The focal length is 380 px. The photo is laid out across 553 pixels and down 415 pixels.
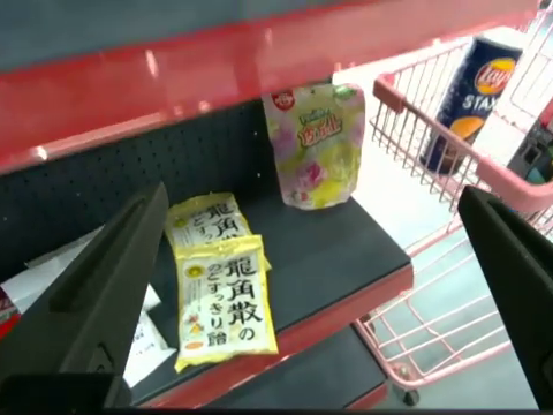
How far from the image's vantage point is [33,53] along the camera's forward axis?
18.2 centimetres

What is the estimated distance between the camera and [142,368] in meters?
0.475

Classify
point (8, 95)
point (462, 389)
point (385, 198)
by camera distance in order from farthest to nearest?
point (385, 198)
point (462, 389)
point (8, 95)

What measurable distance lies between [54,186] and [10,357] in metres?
0.552

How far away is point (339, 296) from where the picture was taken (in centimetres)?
55.3

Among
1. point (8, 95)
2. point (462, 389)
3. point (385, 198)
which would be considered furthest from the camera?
point (385, 198)

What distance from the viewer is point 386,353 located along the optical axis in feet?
3.200

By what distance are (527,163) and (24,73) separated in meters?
0.499

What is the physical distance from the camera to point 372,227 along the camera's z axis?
64.5 cm

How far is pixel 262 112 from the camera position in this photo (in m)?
0.637

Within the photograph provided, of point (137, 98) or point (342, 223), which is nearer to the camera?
point (137, 98)

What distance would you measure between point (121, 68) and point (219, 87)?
51mm

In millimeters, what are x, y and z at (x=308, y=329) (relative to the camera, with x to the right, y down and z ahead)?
(46, 175, 537)

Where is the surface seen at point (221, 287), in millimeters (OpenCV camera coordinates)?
(-78, 115, 538)

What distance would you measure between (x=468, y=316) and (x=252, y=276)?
81.1 centimetres

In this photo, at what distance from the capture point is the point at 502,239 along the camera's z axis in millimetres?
103

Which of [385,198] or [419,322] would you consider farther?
[385,198]

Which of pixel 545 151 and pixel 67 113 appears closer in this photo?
pixel 67 113

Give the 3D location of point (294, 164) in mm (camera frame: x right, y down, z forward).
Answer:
(30, -71, 630)

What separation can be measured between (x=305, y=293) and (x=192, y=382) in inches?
7.66

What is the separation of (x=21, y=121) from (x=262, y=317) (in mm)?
387

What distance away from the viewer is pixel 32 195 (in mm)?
540

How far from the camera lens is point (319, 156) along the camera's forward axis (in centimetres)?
62.7
